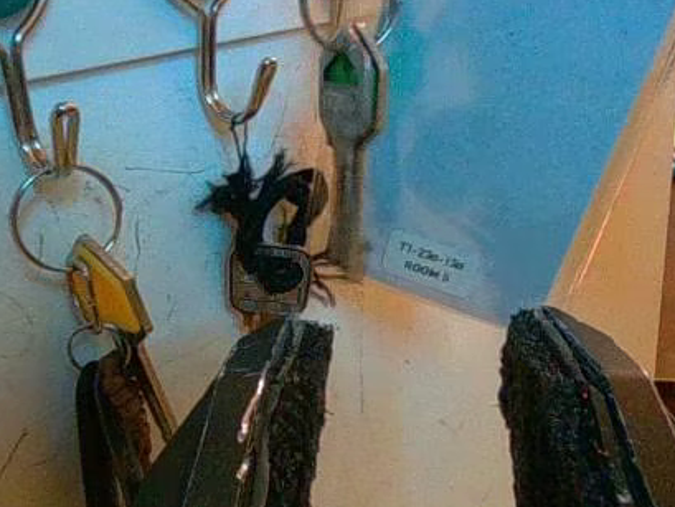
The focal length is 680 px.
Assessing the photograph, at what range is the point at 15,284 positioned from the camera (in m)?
0.104

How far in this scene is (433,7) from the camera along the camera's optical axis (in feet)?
0.470

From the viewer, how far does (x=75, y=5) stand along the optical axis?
0.341 feet

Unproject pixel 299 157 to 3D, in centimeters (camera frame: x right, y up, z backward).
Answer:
(-0.8, 2.1, -14.5)

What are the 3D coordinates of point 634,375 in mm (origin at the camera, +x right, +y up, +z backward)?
(37, -15, -84)

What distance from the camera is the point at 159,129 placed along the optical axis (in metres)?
0.119

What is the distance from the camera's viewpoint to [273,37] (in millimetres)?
134

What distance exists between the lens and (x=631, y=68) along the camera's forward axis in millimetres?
136

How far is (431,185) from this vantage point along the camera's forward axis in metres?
0.156

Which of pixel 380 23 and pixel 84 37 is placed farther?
pixel 380 23

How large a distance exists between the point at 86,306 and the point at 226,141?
0.135 feet

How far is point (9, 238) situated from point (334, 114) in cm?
7.1

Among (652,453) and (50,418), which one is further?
(50,418)

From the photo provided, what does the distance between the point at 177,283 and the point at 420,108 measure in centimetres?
6.7

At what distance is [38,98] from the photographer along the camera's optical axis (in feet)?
0.335

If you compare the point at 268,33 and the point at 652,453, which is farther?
the point at 268,33

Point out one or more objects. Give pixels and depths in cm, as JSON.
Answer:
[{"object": "blue key tag", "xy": [519, 106], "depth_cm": 14.5}]

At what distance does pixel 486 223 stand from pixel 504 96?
1.15 inches
